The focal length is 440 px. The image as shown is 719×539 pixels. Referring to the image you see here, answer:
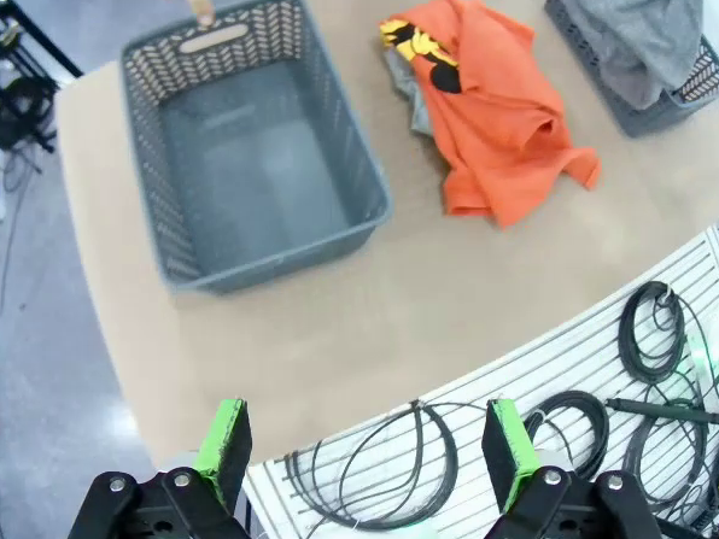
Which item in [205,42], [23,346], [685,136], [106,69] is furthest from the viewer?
[23,346]

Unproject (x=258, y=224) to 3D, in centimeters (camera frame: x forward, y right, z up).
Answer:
(50.2, -11.8, 5.2)

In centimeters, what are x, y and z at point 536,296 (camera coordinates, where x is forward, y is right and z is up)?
(51.8, 22.1, -3.3)

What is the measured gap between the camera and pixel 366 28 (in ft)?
1.872

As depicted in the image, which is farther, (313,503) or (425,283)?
(313,503)

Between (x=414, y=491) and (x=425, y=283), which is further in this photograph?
(x=414, y=491)

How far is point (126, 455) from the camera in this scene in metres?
1.247

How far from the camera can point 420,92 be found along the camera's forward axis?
50.9 centimetres

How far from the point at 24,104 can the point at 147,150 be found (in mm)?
1673

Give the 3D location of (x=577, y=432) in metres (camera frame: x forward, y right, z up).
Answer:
(0.634, 0.364, -0.272)

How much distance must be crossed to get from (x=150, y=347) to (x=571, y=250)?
1.784ft

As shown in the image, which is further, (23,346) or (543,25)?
(23,346)

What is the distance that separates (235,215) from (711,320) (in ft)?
2.945

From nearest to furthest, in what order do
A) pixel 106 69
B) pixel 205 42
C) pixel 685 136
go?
1. pixel 205 42
2. pixel 106 69
3. pixel 685 136

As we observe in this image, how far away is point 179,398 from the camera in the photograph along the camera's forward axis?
0.464 metres

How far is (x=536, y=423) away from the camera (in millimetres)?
609

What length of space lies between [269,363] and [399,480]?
290 millimetres

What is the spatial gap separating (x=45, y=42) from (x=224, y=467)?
1.564 m

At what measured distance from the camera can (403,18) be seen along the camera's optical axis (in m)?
0.508

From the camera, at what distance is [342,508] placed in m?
0.574

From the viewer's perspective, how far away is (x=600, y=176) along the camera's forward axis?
0.557 meters

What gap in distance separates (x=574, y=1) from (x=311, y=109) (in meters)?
0.345

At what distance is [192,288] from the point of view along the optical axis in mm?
366
